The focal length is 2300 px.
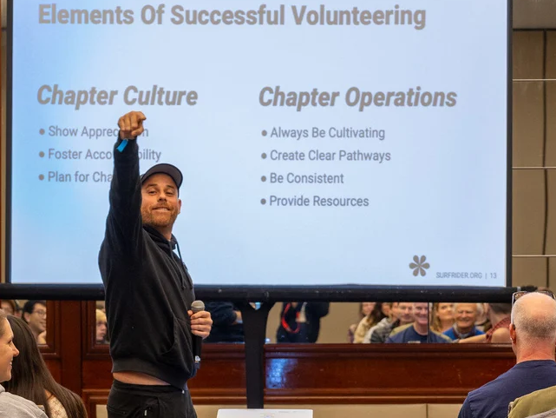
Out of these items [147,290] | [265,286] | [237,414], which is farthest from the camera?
[265,286]

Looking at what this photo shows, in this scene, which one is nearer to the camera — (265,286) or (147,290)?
(147,290)

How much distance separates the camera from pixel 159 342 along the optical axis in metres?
8.15

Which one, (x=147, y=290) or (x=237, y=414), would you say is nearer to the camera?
(x=237, y=414)

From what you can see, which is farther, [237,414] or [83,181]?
[83,181]

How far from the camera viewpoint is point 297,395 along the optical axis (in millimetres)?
11233

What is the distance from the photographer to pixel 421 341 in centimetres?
1131

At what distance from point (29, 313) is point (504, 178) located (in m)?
2.58

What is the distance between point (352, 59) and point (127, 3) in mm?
1023

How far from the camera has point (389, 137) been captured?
33.2 feet

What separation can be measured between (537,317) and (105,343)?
4518 mm

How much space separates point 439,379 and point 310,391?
25.0 inches

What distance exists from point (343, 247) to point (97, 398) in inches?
73.8

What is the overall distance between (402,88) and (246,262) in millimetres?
1038

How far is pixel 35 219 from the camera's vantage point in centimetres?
1004

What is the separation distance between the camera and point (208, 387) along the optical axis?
36.9ft

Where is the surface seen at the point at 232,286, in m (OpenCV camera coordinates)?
(-0.19, 0.33, 9.85)

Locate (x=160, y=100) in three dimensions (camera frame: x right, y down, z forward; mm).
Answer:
(-513, -475, 10087)

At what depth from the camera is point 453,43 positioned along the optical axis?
1012 centimetres

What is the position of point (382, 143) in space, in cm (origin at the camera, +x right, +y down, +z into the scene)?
(46, -29, 1011)

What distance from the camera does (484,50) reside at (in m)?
10.1

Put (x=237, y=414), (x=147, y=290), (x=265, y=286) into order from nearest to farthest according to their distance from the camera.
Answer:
(x=237, y=414), (x=147, y=290), (x=265, y=286)

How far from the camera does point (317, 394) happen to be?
36.9 ft
